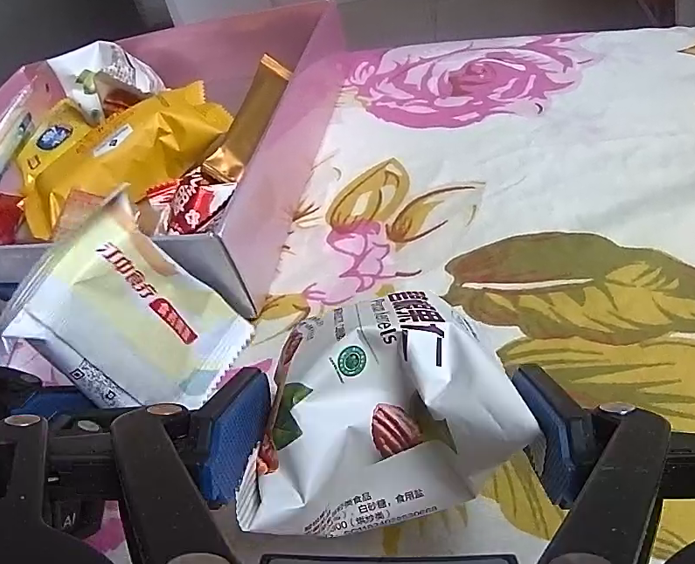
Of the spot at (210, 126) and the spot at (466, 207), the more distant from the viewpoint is the spot at (210, 126).
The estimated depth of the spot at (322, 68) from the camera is 0.328 meters.
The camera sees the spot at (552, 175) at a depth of 0.274 meters.
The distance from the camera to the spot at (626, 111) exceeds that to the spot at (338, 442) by 0.175 meters.
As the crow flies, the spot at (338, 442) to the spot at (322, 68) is 0.252 meters.
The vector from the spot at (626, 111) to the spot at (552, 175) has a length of 0.065 meters.
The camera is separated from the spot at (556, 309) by 0.227 meters.
